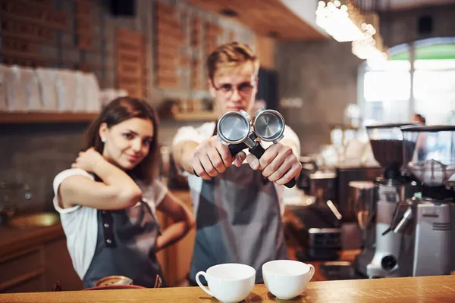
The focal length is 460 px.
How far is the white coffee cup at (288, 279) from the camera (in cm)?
116.1
